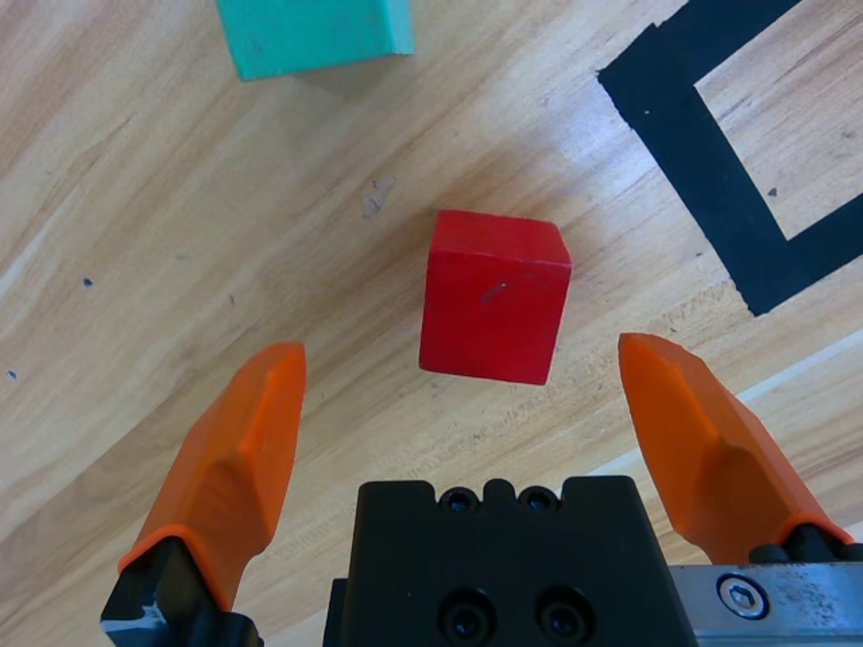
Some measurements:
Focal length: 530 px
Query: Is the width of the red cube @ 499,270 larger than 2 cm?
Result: yes
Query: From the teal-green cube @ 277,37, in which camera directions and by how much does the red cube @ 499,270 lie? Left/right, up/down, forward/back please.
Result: right by 5.5 cm; down by 5.3 cm; forward by 2.3 cm
